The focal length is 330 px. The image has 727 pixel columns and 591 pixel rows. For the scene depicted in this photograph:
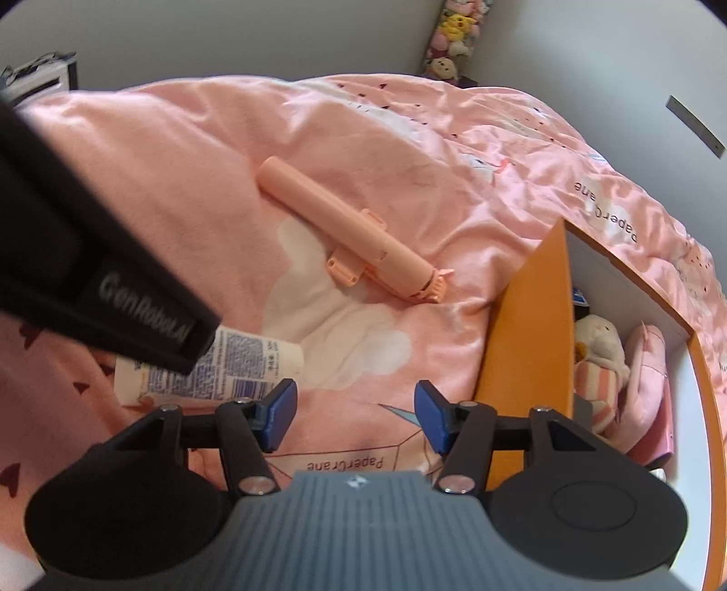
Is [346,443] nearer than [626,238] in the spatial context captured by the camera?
Yes

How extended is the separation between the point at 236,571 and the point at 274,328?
189mm

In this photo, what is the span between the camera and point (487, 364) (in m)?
0.243

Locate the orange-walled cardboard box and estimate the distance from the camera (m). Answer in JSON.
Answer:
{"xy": [527, 345], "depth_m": 0.191}

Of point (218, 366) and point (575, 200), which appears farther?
point (575, 200)

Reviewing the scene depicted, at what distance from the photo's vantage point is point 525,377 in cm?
17.1

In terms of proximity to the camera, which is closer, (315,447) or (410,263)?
(315,447)

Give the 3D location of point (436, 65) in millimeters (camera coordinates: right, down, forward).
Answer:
(483, -1468, 1668)

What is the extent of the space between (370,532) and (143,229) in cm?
17.2

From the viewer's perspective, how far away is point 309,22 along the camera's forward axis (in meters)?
1.092

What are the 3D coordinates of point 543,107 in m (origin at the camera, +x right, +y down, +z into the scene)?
(0.652, -0.695, 0.917)

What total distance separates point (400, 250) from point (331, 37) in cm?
156.0

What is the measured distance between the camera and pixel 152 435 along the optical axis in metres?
0.069

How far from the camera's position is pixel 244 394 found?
185 mm

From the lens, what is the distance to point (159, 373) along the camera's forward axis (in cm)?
15.2

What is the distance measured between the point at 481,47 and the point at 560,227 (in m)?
2.153

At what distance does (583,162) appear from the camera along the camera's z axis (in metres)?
0.535

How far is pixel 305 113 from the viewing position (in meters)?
0.277
